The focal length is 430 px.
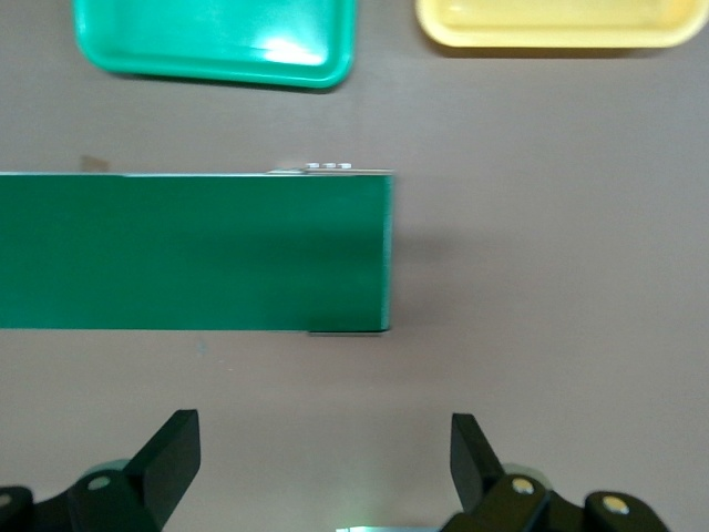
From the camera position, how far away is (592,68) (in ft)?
1.38

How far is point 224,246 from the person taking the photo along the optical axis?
0.40 meters

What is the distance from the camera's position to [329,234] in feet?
1.30

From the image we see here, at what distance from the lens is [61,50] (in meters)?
0.41

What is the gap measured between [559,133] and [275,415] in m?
0.45

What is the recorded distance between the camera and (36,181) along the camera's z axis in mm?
380

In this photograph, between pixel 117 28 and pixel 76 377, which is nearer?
pixel 117 28

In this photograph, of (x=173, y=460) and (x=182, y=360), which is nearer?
(x=173, y=460)

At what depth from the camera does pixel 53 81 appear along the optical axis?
42.2cm

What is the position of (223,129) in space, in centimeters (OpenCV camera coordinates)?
(-13.6, -14.1, 43.5)

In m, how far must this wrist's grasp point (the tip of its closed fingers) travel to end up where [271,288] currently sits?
0.26

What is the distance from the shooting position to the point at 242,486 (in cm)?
55.3

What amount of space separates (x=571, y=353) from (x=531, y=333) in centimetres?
5.7

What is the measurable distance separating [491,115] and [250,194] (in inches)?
9.93

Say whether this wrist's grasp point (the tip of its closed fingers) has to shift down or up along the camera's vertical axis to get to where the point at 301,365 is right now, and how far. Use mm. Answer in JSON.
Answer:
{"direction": "down", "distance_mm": 55}

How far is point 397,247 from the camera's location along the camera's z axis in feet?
1.54

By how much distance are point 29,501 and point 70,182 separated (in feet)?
1.16

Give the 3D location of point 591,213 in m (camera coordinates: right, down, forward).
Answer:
(0.252, -0.059, 0.460)

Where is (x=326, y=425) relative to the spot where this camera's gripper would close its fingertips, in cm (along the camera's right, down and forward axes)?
(-2.8, 13.4, 36.5)

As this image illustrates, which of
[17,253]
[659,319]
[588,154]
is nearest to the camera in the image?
[17,253]

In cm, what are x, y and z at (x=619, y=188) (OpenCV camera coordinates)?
(28.0, -8.4, 45.3)

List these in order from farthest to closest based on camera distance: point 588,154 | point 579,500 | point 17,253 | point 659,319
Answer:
point 579,500 → point 659,319 → point 588,154 → point 17,253

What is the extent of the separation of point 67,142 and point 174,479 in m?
0.44

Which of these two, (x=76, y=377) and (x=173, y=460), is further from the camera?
(x=76, y=377)

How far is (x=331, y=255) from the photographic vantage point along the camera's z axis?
15.81 inches

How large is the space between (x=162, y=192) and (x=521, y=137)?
0.35 meters

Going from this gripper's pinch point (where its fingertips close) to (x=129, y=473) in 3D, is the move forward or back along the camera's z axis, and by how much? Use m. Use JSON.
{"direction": "back", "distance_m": 0.050}
